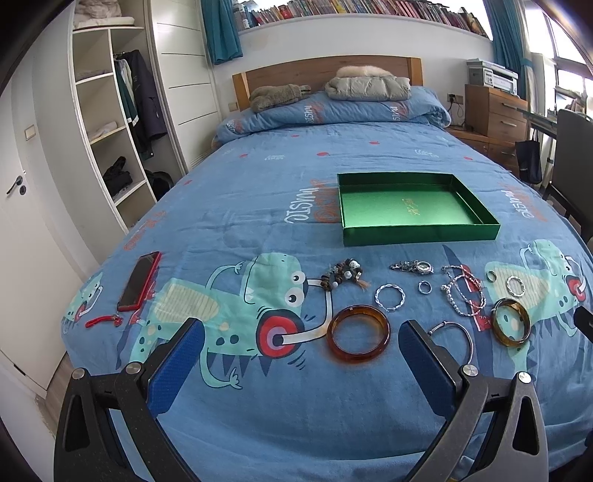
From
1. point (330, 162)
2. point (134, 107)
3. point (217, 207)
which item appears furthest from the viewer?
point (134, 107)

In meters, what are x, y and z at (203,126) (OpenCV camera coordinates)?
(-0.786, -1.002, 1.499)

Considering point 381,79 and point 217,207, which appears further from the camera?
point 381,79

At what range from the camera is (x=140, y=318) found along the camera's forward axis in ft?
1.047

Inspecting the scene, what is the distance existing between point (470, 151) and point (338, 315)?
99.7cm

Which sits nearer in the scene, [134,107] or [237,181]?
[237,181]

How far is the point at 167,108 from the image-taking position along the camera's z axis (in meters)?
1.086

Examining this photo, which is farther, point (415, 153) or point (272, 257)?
point (415, 153)

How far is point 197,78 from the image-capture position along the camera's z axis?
129.0 cm

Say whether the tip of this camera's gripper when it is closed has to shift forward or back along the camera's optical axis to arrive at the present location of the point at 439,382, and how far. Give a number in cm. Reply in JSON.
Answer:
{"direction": "back", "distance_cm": 6.9}

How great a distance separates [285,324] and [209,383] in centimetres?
12.8

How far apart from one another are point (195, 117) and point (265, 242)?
1.604 metres

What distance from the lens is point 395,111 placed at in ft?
3.699

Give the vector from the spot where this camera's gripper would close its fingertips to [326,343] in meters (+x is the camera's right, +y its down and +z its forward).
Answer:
(0.029, 0.072, 0.122)

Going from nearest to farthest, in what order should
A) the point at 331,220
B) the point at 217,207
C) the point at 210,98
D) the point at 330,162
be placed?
the point at 331,220 < the point at 217,207 < the point at 330,162 < the point at 210,98

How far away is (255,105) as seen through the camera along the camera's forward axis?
1.248 metres

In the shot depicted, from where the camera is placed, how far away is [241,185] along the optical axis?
0.644m

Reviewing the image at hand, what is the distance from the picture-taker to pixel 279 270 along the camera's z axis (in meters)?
0.346

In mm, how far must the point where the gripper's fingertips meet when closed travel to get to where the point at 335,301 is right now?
172

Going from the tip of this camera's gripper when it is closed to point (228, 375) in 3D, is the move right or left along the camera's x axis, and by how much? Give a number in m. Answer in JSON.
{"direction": "left", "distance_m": 0.088}

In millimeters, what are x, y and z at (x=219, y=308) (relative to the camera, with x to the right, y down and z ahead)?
(-120, 82, 314)

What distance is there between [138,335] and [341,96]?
147.5 centimetres

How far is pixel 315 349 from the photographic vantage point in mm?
248

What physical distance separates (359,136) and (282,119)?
0.594 meters

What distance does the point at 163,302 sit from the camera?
0.339 metres

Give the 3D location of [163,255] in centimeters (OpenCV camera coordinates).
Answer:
(-31.0, 0.7, 44.5)

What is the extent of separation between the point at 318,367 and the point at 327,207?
31.6 centimetres
